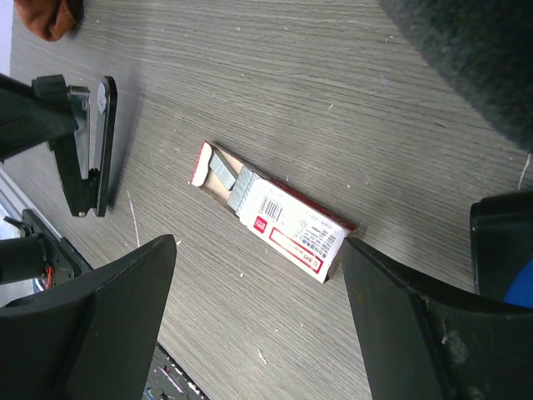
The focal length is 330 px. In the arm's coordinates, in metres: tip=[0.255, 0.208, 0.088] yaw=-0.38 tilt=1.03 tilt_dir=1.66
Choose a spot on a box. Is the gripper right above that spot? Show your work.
Box: at (308, 233)
Spot straight below the gripper: (322, 232)
Error right in the picture ~ -0.010 m
Error up in the picture ~ -0.002 m
Picture right, in the arm's axes = (cos(yaw), sin(yaw)) = (cos(-0.38), sin(-0.38)) = (0.929, -0.371)
Picture up, in the arm's axes = (-sin(yaw), cos(yaw)) = (0.371, 0.929)
Move = error right * picture right + error up * picture up = -0.010 * (0.929, -0.371) + (-0.002) * (0.371, 0.929) = (-0.010, 0.002) m
New position = tip + move = (0.255, 0.208) + (-0.010, 0.002) = (0.245, 0.210) m
Distance to move = sqrt((-0.010)**2 + 0.002**2) = 0.010 m
Lined up (within 0.02 m)? 0.010 < 0.02, so yes
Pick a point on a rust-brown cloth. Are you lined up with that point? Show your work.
Rust-brown cloth: at (48, 18)
Spot straight below the gripper: (322, 232)
Error right in the picture ~ -0.335 m
Error up in the picture ~ 0.233 m
Picture right, in the arm's axes = (cos(yaw), sin(yaw)) = (cos(-0.38), sin(-0.38)) = (0.929, -0.371)
Picture up, in the arm's axes = (-sin(yaw), cos(yaw)) = (0.371, 0.929)
Move = error right * picture right + error up * picture up = -0.335 * (0.929, -0.371) + 0.233 * (0.371, 0.929) = (-0.225, 0.341) m
New position = tip + move = (0.255, 0.208) + (-0.225, 0.341) = (0.030, 0.549) m
Distance to move = sqrt((-0.225)**2 + 0.341**2) = 0.409 m
Lined up (within 0.02 m)? 0.409 >= 0.02, so no
